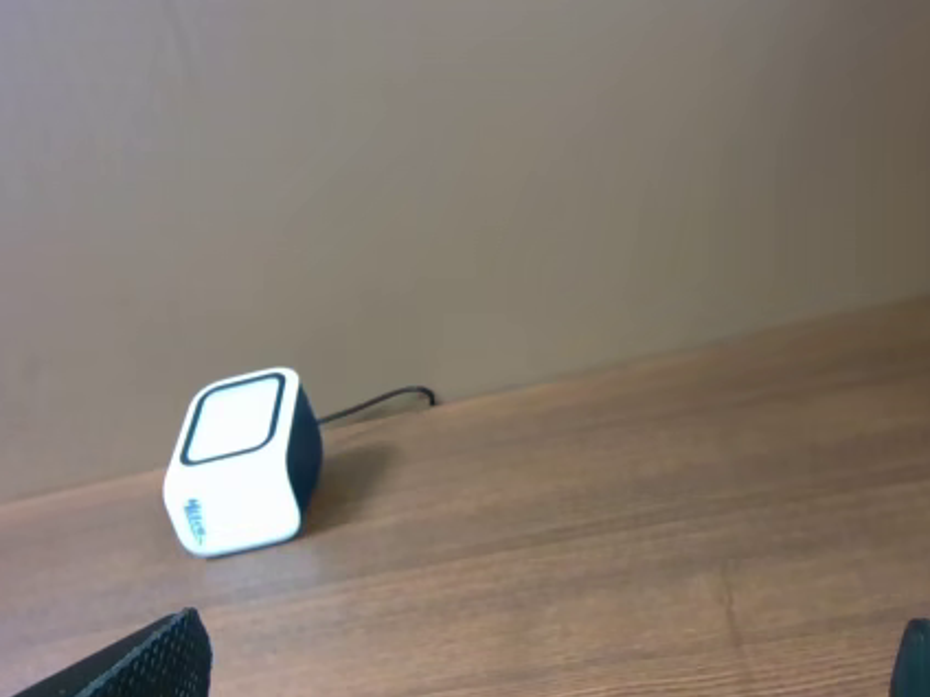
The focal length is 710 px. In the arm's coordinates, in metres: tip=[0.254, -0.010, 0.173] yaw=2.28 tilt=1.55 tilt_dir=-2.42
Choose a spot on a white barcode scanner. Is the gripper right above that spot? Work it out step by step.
White barcode scanner: pixel (246, 456)
Where the gripper would land: below the image
Gap right in the image ~ -0.245 m
Gap up in the image ~ 0.344 m
Image right, in the arm's axes = (cos(yaw), sin(yaw)) = (cos(2.28), sin(2.28)) = (-0.651, 0.759)
Image up, in the arm's axes = (-sin(yaw), cos(yaw)) = (-0.759, -0.651)
Move = gap right * image right + gap up * image up = -0.245 * (-0.651, 0.759) + 0.344 * (-0.759, -0.651) = (-0.102, -0.410) m
New position = tip + move = (0.254, -0.010) + (-0.102, -0.410) = (0.152, -0.420) m
Length of the move = sqrt((-0.102)**2 + (-0.410)**2) = 0.422 m
Lined up (within 0.02 m)? 0.422 >= 0.02, so no
